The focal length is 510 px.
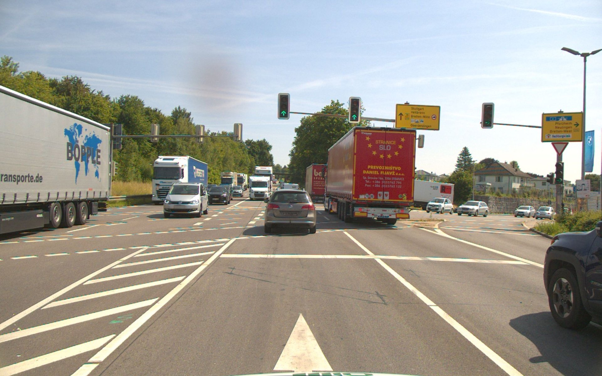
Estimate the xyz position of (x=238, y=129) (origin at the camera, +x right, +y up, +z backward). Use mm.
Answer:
(-5049, 3951, -38076)

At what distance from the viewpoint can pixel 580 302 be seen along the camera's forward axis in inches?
226

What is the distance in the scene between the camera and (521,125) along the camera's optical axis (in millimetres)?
28307

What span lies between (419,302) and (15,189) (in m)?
12.2

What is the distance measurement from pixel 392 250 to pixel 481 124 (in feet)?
59.7

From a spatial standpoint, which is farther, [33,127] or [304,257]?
[33,127]

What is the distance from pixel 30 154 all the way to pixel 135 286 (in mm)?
9490

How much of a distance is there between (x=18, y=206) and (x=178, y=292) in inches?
429

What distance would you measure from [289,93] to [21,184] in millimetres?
15872

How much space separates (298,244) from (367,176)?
7.32 metres

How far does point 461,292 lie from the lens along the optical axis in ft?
25.2

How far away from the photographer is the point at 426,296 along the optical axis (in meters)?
7.29

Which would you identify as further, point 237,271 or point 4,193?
point 4,193

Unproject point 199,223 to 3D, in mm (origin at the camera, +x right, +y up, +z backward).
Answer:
(-4455, -1549, -21278)

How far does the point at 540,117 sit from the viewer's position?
1095 inches

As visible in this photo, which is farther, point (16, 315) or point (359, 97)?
point (359, 97)

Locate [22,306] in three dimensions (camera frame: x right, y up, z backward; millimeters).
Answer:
(-3730, -1520, -6650)

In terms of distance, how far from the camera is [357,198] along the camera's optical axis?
20.4 meters

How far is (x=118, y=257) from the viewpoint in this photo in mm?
11153

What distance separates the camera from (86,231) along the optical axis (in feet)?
57.2

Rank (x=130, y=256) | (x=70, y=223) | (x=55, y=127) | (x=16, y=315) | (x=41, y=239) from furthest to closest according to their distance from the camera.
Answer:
(x=70, y=223) → (x=55, y=127) → (x=41, y=239) → (x=130, y=256) → (x=16, y=315)

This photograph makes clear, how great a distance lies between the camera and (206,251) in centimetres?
1216

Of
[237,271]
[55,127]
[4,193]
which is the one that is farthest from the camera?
[55,127]
